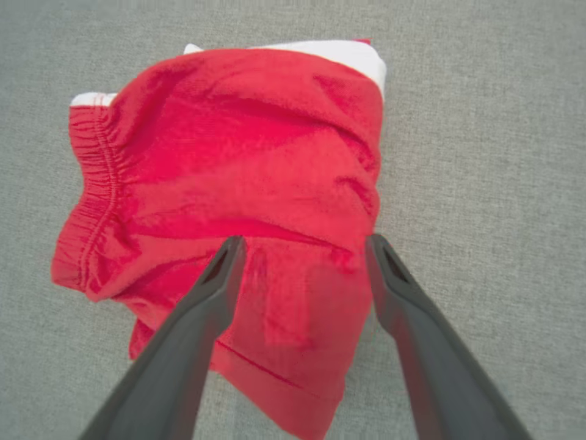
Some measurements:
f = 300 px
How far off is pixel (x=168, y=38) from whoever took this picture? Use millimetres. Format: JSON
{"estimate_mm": 212}
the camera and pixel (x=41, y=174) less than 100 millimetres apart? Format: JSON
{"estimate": false}
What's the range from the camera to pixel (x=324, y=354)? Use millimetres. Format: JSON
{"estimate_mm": 128}
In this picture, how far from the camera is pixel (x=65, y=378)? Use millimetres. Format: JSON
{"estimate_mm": 188}
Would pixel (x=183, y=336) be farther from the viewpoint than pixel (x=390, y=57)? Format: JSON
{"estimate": false}
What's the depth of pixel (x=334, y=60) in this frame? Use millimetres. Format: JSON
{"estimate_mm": 137}
